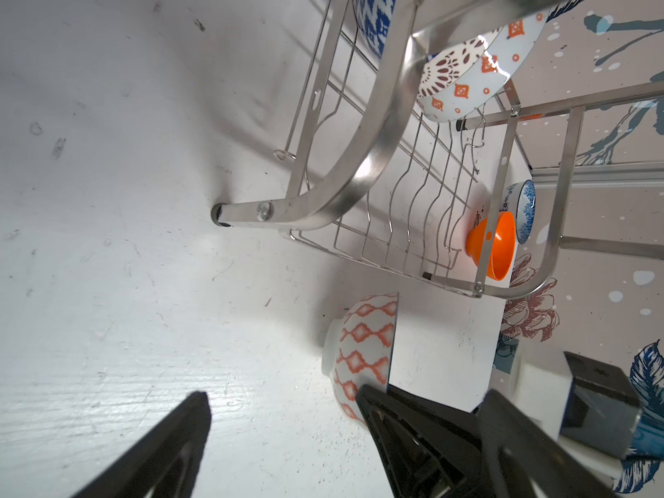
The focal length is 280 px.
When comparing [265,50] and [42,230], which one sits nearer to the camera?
[42,230]

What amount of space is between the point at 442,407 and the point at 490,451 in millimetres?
116

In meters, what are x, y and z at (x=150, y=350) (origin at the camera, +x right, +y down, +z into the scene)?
(-0.120, 0.062, 0.192)

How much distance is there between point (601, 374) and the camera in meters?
0.130

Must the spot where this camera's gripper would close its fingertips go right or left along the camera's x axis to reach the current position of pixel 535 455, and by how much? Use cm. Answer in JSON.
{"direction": "right", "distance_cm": 4.6}

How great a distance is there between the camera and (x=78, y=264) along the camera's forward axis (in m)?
0.163

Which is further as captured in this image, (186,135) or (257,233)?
(257,233)

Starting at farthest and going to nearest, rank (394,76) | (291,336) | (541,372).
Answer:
(291,336), (541,372), (394,76)

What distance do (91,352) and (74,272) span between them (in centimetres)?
4.6

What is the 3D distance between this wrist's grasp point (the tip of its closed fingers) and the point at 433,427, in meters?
0.117

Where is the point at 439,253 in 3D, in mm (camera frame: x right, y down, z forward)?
(170, 6, 436)

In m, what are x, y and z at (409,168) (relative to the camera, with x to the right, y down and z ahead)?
(0.100, -0.096, 0.351)

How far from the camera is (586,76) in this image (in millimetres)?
469

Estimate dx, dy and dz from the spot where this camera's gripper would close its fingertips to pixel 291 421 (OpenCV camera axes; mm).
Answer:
(-42, 109, 185)

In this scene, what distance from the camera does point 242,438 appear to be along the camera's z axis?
247 millimetres

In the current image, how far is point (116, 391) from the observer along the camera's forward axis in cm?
18.3

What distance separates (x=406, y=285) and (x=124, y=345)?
309 millimetres

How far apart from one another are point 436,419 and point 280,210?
162 mm

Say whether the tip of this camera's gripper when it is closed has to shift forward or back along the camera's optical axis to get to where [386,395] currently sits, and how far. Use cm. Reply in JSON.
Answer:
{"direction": "forward", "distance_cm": 10.0}

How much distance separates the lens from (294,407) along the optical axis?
281mm

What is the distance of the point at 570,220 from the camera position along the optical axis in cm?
70.2

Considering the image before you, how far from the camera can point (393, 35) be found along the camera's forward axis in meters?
0.095

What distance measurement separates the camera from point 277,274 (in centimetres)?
24.8

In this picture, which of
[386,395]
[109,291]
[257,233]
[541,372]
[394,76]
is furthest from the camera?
[257,233]

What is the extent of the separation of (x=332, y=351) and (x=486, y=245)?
0.233m

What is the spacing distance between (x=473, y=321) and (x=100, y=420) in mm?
579

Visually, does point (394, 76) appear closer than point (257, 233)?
Yes
